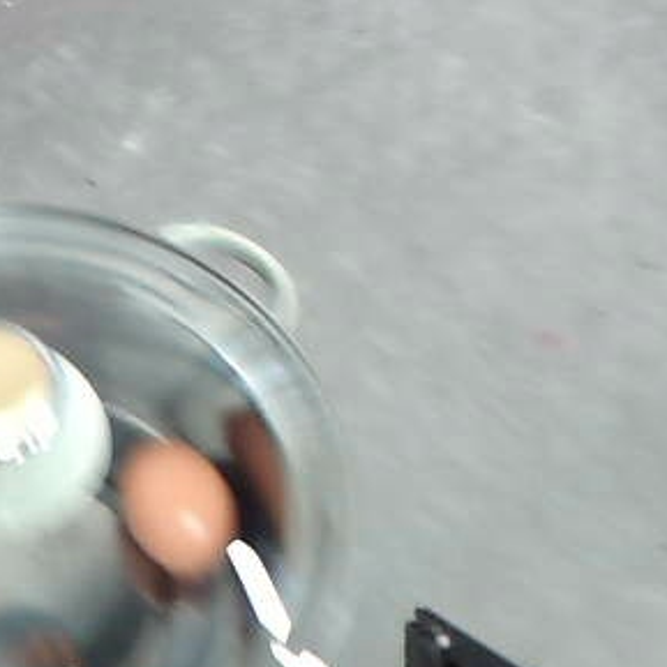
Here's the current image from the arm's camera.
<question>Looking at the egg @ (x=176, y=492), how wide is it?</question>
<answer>About 5.6cm.</answer>
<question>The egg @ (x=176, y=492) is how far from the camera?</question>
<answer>About 41.9cm.</answer>
